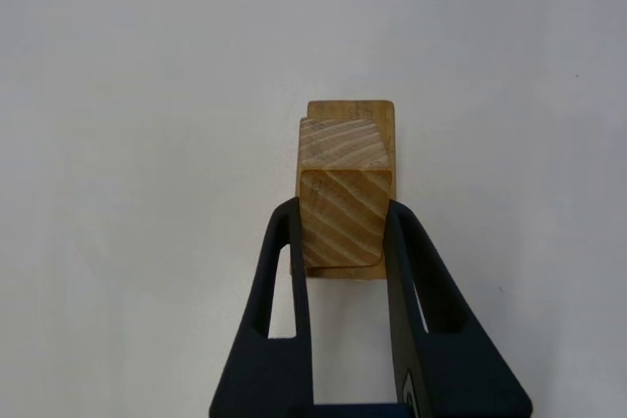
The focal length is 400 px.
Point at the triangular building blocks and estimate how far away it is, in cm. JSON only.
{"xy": [346, 204], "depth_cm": 11.6}
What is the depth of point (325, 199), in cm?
11.6
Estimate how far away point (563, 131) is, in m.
0.169
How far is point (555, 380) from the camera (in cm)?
15.3
